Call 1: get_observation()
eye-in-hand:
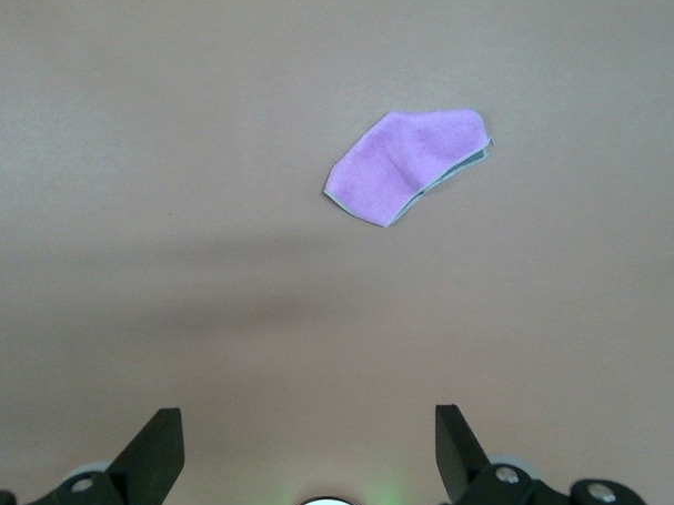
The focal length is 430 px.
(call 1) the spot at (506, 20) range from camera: 57.4 cm
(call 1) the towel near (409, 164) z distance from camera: 60.0 cm
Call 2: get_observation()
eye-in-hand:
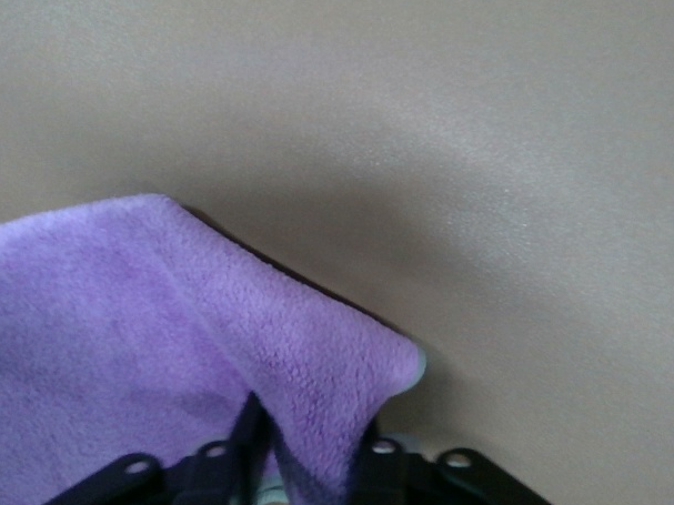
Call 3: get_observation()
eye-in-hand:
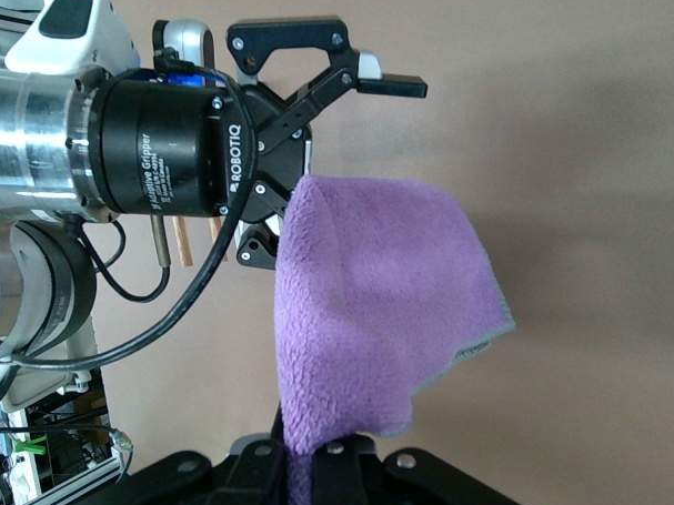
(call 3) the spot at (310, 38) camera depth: 22.6 cm
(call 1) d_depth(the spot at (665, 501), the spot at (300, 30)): 13.5 cm
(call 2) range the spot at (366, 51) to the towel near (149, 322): 11.4 cm
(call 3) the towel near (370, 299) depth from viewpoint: 18.8 cm
